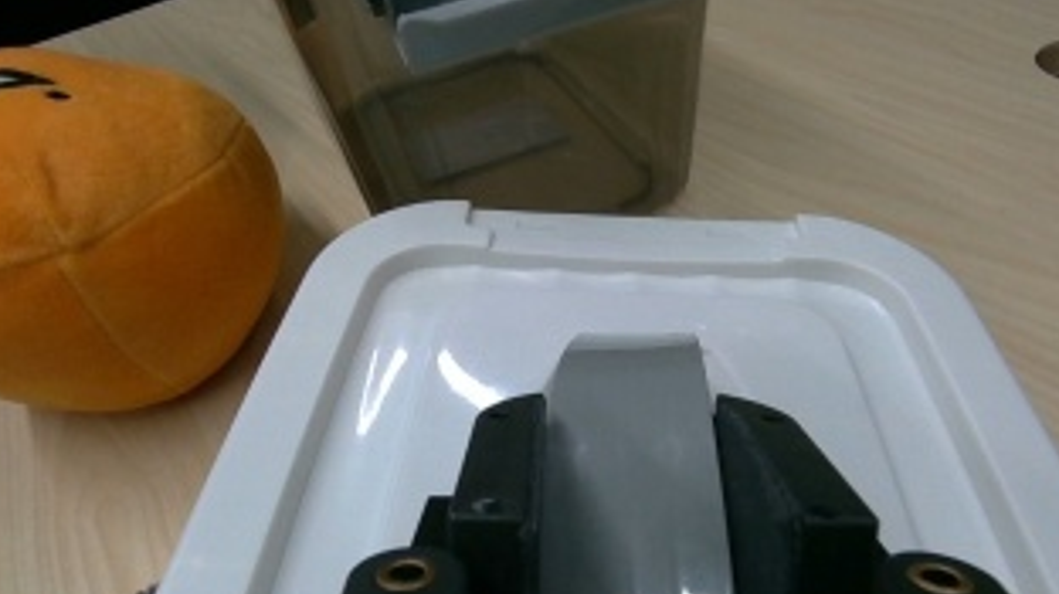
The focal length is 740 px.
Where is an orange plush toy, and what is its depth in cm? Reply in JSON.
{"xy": [62, 222], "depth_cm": 19.1}
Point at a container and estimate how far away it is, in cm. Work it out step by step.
Position in the image: (510, 100)
Opposite edges: (327, 103), (694, 103)
Size in the image = 694 - 327 = 367 px
Actual size ≈ 12.9 cm
Depth = focal length * actual size / size in the image = 740 * 12.9 / 367 = 26.0 cm
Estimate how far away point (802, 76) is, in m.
0.362
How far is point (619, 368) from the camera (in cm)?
10.2
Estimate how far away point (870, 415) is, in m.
0.167
